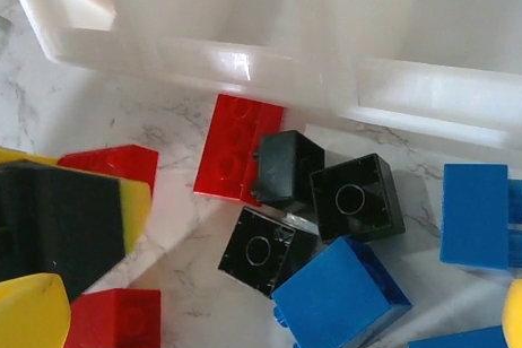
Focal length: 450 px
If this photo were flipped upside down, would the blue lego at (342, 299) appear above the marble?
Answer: yes
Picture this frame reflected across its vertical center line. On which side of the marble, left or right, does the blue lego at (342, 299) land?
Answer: left
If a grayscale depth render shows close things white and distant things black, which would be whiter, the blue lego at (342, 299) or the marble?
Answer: the blue lego
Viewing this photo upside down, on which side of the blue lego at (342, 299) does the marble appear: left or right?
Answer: right
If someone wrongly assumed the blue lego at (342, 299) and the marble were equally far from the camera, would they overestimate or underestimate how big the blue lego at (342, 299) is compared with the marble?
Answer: overestimate
